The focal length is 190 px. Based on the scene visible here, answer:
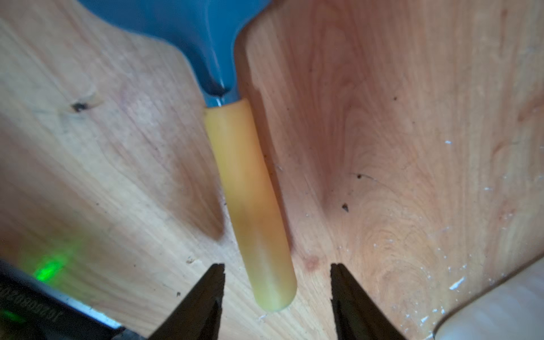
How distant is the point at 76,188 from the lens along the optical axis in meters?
0.078

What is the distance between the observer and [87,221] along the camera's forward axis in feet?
0.278

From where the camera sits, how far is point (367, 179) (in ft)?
0.361

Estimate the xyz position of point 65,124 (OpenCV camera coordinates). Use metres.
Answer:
(-0.076, -0.014, 0.069)

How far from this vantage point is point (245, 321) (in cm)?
13.8

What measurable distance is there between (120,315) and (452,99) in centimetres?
21.7

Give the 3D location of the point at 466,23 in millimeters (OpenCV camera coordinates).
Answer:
(88, -61, 87)

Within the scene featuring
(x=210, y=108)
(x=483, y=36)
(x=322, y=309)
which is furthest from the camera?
(x=322, y=309)

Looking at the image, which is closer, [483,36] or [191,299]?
[191,299]

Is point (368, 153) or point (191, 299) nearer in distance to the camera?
point (191, 299)

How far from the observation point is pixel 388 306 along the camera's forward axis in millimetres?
175

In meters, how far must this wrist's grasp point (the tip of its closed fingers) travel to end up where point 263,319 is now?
0.074

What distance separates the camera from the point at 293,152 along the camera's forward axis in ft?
0.305

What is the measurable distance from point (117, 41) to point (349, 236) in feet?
0.477

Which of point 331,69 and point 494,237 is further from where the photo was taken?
point 494,237

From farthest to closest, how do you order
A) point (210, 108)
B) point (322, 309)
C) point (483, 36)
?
point (322, 309), point (483, 36), point (210, 108)

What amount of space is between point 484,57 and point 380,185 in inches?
3.04

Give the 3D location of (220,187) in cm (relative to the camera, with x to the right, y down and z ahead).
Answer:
(-2.6, 1.0, 9.2)

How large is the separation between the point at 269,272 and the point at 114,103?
0.302ft

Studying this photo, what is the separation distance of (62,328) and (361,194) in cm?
17.6

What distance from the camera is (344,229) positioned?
12.2 cm

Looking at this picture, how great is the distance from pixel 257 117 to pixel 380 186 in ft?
0.275

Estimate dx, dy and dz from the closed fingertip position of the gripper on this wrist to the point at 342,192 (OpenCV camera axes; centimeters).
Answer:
(3.9, -3.5, 1.5)

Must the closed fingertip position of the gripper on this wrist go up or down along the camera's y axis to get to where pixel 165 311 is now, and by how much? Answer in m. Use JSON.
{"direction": "down", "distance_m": 0.034}

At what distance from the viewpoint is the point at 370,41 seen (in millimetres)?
81

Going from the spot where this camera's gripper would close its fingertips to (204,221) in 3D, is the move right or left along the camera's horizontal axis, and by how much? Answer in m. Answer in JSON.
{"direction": "left", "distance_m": 0.036}

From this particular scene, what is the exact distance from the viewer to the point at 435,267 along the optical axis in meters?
0.166
